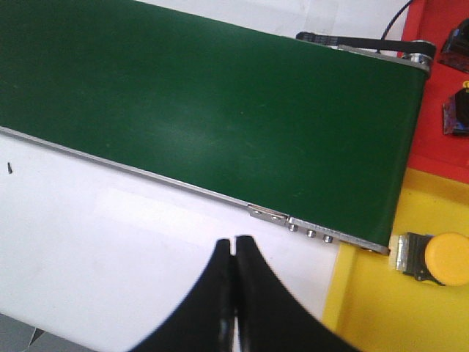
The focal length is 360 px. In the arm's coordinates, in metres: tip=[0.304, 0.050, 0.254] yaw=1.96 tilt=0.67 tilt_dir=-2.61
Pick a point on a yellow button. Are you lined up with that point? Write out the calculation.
Yellow button: pixel (447, 251)
Going straight down, the gripper lands at: (264, 273)
Gap right in the image ≈ 0.130 m
Gap up in the image ≈ 0.011 m
Image right, in the arm's axes = (cos(yaw), sin(yaw)) = (cos(1.96), sin(1.96)) = (-0.379, 0.925)
Image up, in the arm's axes = (-sin(yaw), cos(yaw)) = (-0.925, -0.379)
Move = gap right * image right + gap up * image up = 0.130 * (-0.379, 0.925) + 0.011 * (-0.925, -0.379) = (-0.059, 0.116) m
Goal = tip + move = (0.304, 0.050) + (-0.059, 0.116) = (0.245, 0.166) m
Distance to move = sqrt((-0.059)^2 + 0.116^2) = 0.130 m
Lined up (within 0.02 m)? 0.130 >= 0.02, so no
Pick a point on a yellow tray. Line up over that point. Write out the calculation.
Yellow tray: pixel (383, 311)
Going straight down, the gripper lands at: (264, 273)
Gap right in the image ≈ 0.101 m
Gap up in the image ≈ -0.034 m
Image right, in the arm's axes = (cos(yaw), sin(yaw)) = (cos(1.96), sin(1.96)) = (-0.379, 0.925)
Image up, in the arm's axes = (-sin(yaw), cos(yaw)) = (-0.925, -0.379)
Move = gap right * image right + gap up * image up = 0.101 * (-0.379, 0.925) + (-0.034) * (-0.925, -0.379) = (-0.007, 0.106) m
Goal = tip + move = (0.304, 0.050) + (-0.007, 0.106) = (0.297, 0.156) m
Distance to move = sqrt((-0.007)^2 + 0.106^2) = 0.106 m
Lined up before moving (within 0.02 m)? 0.106 >= 0.02, so no
